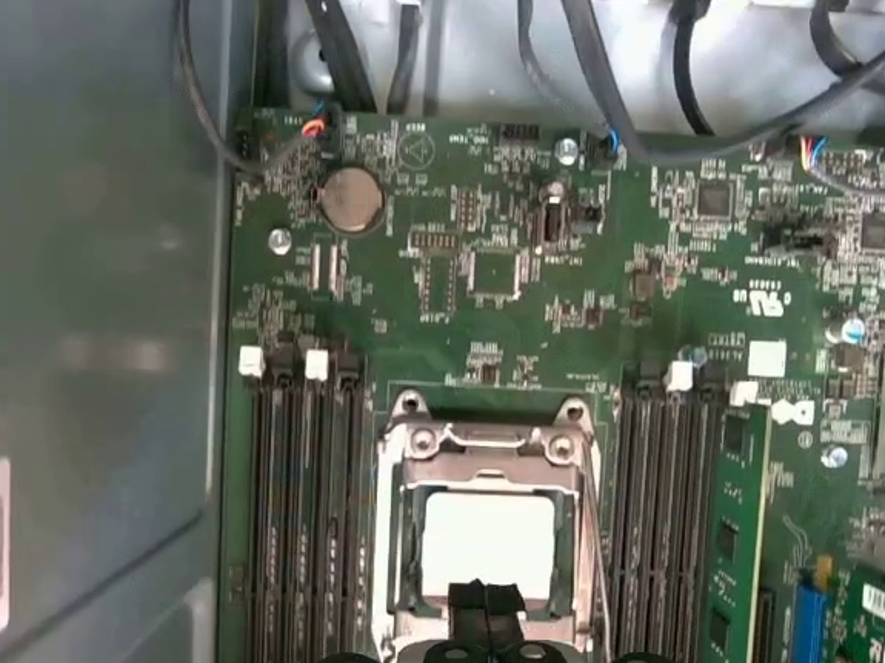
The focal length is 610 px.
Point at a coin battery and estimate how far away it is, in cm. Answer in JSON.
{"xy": [347, 199], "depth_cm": 20.0}
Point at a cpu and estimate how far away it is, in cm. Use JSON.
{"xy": [485, 539], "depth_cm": 20.4}
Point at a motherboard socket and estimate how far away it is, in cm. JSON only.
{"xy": [482, 446], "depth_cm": 20.5}
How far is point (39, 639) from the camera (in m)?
0.117
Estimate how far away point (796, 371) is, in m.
0.213
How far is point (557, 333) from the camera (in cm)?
21.0
